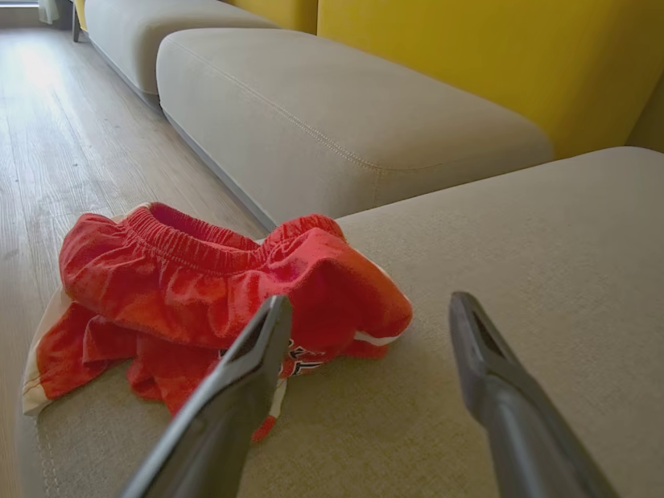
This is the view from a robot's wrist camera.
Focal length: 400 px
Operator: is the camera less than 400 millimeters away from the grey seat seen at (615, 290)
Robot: Yep.
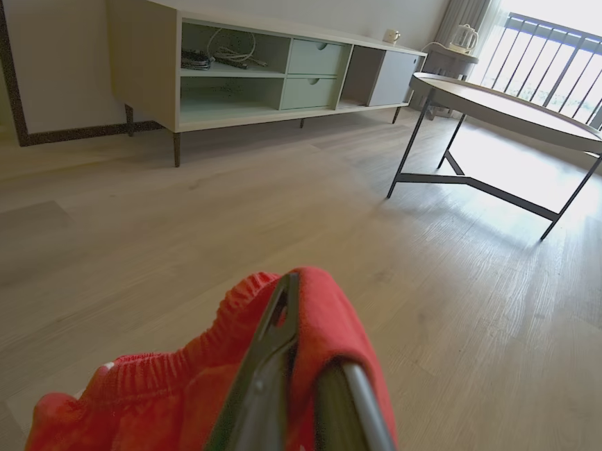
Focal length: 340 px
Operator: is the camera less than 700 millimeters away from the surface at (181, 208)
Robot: Nope.
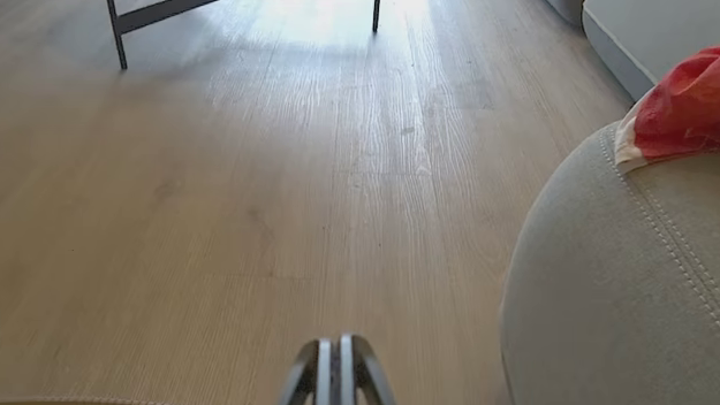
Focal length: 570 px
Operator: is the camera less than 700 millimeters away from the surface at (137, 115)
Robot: Nope.
